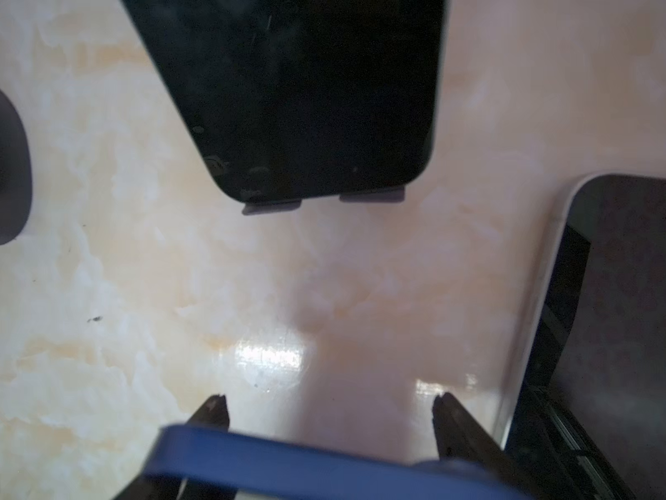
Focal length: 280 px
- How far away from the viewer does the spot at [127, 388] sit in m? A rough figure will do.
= 0.15
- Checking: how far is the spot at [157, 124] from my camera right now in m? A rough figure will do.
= 0.13
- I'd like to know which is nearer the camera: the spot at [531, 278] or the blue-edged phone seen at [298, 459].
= blue-edged phone seen at [298, 459]
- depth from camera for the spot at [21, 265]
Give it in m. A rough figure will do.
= 0.15
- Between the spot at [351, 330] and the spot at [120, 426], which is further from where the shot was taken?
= spot at [120, 426]
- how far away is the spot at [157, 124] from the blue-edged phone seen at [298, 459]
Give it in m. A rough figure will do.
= 0.14
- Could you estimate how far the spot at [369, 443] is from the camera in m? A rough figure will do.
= 0.13
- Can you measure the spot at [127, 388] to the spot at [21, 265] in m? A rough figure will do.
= 0.09
